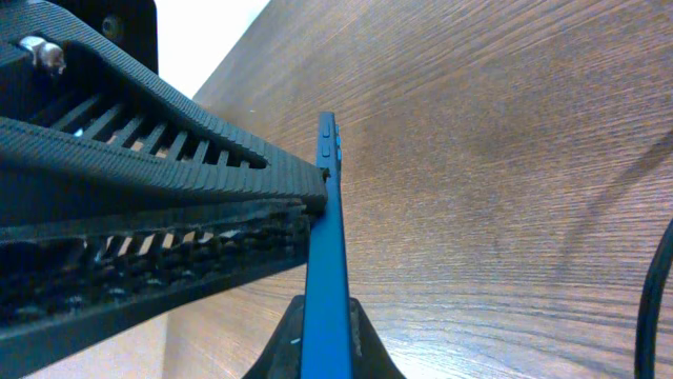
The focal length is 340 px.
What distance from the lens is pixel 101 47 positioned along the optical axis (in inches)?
3.18

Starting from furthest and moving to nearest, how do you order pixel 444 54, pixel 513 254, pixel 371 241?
pixel 371 241 → pixel 444 54 → pixel 513 254

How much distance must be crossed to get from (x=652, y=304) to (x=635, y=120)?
77mm

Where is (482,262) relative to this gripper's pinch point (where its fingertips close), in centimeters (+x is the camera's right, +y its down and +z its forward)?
(8.4, 0.7, 9.8)

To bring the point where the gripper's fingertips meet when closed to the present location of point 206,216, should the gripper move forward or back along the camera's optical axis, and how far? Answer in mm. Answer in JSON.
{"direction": "back", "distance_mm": 26}

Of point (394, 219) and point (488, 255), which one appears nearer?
point (488, 255)

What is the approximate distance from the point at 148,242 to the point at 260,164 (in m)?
0.032

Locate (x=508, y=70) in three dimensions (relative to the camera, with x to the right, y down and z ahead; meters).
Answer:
(0.102, -0.069, 0.197)

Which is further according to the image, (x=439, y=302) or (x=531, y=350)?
(x=439, y=302)

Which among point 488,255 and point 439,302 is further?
point 439,302

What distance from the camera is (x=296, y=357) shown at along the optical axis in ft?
0.203

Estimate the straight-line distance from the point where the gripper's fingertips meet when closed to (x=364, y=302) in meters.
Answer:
0.179

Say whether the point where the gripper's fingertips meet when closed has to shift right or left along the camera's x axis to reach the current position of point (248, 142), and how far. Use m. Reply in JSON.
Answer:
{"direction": "left", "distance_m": 0.022}

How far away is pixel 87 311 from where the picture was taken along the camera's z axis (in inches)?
2.54

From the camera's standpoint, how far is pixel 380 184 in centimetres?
26.9

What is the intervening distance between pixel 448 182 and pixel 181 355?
2.013 ft

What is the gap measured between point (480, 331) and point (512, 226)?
60 millimetres

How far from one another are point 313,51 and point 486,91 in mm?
238

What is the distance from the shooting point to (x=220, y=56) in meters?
0.665

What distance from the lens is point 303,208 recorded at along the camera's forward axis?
8.5cm

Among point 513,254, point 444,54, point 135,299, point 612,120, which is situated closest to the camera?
point 135,299

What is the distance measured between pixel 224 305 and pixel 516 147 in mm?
439

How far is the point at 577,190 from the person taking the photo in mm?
161

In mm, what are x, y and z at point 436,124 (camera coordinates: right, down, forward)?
(71, -44, 234)

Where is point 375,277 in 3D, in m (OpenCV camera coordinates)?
(0.032, 0.067, 0.258)

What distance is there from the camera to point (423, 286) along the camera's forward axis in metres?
0.222

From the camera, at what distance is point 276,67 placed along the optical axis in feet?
1.544
